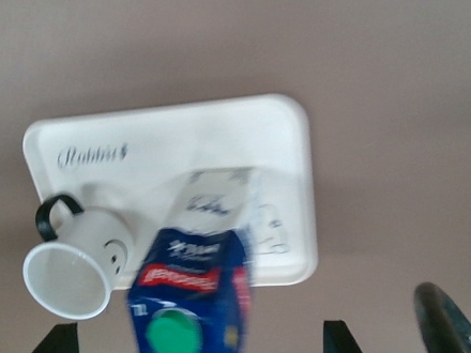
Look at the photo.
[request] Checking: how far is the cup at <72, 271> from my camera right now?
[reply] About 47.9 centimeters from the camera.
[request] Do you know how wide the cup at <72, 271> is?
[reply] 8.4 centimeters, roughly.
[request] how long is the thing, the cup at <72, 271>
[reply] That's around 12.1 centimeters.
